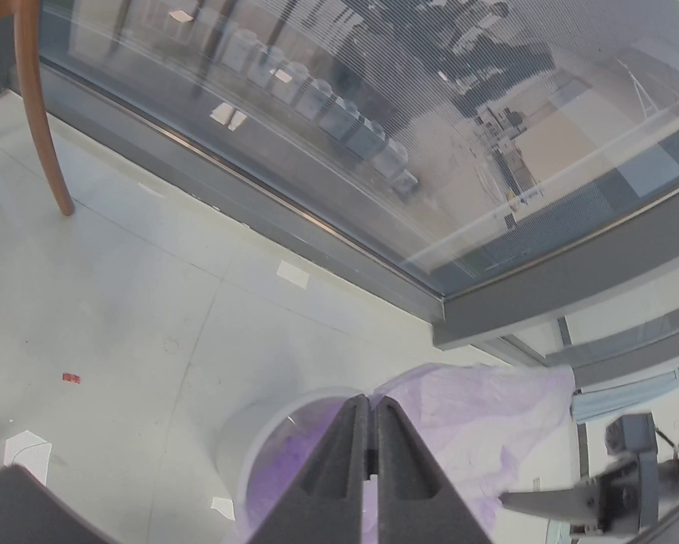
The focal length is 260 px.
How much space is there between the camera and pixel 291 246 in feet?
1.94

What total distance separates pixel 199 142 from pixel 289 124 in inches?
8.52

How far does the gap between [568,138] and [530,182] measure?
0.398 ft

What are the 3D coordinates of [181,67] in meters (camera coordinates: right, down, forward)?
(-0.306, -0.378, 0.362)

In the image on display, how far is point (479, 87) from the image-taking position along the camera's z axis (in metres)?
0.33

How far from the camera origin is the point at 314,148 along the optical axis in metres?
0.48

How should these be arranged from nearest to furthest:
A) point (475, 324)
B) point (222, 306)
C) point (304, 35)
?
point (304, 35), point (222, 306), point (475, 324)

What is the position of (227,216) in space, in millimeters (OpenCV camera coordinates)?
(-246, -120, 538)

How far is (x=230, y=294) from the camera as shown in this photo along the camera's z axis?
1.598ft

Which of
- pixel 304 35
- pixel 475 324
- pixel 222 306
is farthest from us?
pixel 475 324

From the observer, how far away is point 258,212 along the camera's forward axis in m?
0.54

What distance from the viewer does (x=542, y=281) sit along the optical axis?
1.808ft

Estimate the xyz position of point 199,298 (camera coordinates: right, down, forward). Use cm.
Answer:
(-25.7, 4.9, 44.5)

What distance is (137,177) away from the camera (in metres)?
0.43

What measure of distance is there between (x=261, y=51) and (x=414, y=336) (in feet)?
2.67

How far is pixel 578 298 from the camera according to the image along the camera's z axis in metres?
0.45

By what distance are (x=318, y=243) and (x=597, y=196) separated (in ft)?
2.23

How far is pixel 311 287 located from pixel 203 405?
13.49 inches

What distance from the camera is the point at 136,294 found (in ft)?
1.23

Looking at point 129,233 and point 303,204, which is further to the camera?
point 303,204

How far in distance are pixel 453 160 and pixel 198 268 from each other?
0.54 meters

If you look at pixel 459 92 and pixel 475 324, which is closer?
pixel 459 92
